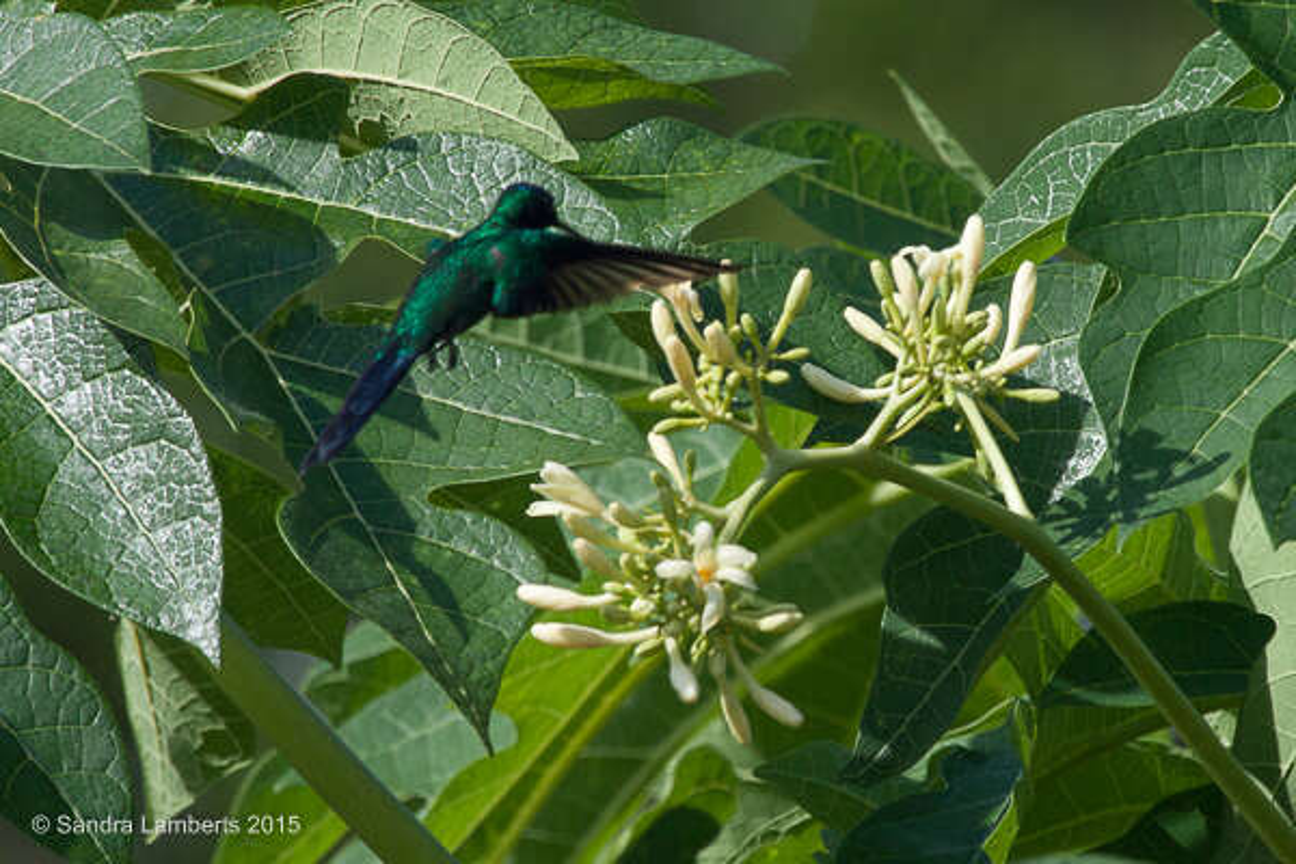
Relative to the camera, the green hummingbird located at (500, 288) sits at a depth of 24 inches.
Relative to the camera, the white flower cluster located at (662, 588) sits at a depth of 23 inches.
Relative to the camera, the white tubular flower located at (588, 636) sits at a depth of 23 inches.
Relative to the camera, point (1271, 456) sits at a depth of 21 inches.
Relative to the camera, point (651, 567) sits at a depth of 23 inches.
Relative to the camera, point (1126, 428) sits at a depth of 22 inches.
